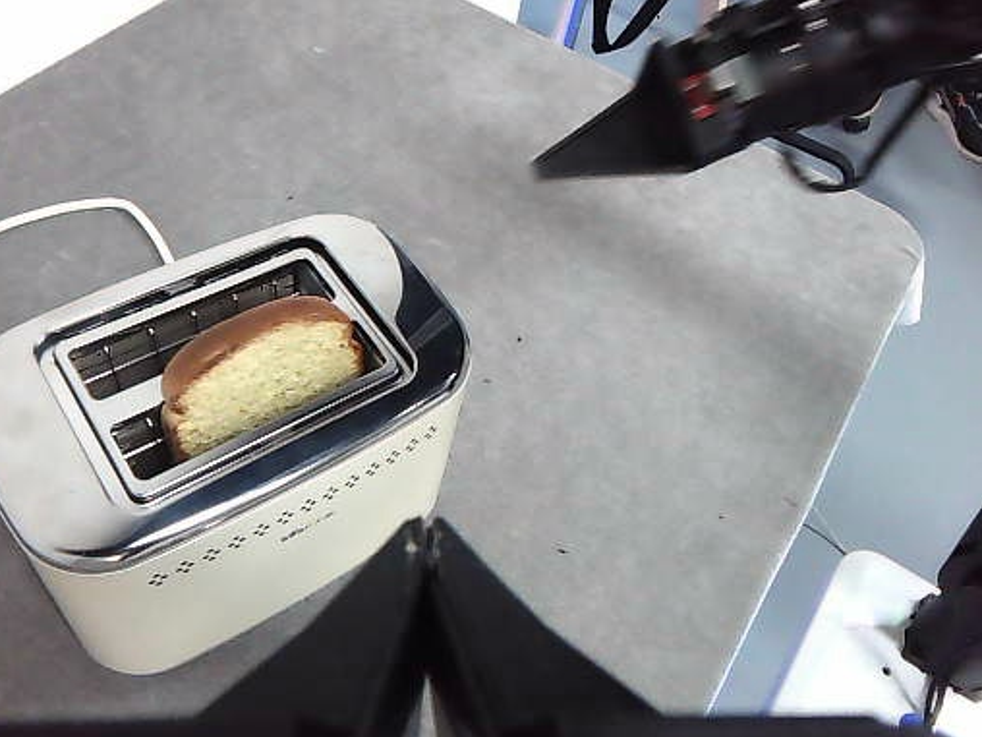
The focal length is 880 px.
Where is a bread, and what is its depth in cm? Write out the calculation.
Pixel: (287, 351)
Endpoints: (163, 409), (351, 323)
Size in pixels = sqrt((351 - 163)^2 + (409 - 323)^2) = 207 px
Actual size ≈ 10.2 cm
Depth = focal length * actual size / size in pixels = 880 * 10.2 / 207 = 43.4 cm
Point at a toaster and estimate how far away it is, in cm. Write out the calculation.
Pixel: (163, 558)
Endpoints: (15, 540), (449, 306)
Size in pixels = sqrt((449 - 15)^2 + (540 - 306)^2) = 493 px
Actual size ≈ 24.7 cm
Depth = focal length * actual size / size in pixels = 880 * 24.7 / 493 = 44.1 cm
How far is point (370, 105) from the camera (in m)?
0.868
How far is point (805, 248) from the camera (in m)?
0.815
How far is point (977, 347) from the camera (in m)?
1.756
